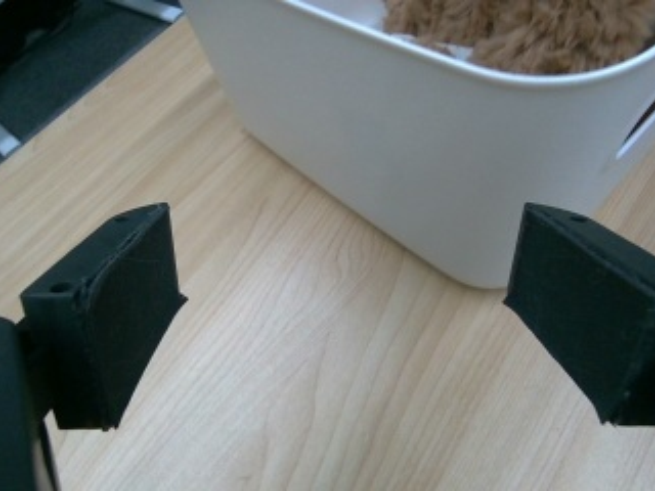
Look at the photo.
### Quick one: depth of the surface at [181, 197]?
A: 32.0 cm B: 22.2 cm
A

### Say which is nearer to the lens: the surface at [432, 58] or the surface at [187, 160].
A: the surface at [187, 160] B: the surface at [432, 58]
B

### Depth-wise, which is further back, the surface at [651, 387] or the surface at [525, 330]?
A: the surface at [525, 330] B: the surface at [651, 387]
A

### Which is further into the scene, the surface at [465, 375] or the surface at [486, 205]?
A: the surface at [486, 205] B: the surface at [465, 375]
B

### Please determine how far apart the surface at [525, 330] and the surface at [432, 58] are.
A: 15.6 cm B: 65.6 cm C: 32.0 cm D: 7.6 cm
A

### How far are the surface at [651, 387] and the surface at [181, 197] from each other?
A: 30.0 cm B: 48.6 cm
A

